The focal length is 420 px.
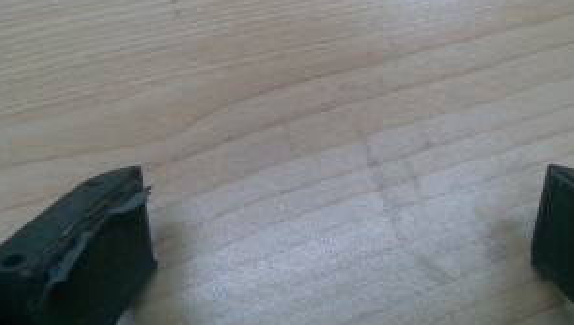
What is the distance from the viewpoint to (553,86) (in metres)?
0.123

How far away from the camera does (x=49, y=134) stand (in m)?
0.117

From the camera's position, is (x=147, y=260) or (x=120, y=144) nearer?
(x=147, y=260)

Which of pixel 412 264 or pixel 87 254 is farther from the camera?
pixel 412 264

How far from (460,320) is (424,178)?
0.036m

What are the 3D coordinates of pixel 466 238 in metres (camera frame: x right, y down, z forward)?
(0.046, 0.019, 0.105)

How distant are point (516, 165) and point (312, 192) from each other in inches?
2.25

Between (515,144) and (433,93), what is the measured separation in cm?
2.7

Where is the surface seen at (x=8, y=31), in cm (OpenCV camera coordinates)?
(-8.8, -4.1, 13.3)

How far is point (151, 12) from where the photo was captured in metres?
0.136

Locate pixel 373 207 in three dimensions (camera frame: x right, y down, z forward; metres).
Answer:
(0.023, 0.012, 0.109)

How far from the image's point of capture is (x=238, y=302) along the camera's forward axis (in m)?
0.099

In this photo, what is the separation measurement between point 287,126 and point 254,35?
0.111 feet

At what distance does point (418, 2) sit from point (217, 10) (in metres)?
0.066

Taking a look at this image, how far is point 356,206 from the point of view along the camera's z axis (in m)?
0.109

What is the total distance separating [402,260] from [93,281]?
0.069m

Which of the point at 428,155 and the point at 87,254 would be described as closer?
the point at 87,254

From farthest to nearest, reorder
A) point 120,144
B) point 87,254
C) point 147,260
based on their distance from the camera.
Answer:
1. point 120,144
2. point 147,260
3. point 87,254

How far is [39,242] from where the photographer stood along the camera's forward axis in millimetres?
62

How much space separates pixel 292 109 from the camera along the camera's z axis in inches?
4.75

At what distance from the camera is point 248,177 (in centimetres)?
11.2

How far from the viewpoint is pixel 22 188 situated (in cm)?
11.1

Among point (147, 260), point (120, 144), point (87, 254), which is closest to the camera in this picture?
point (87, 254)
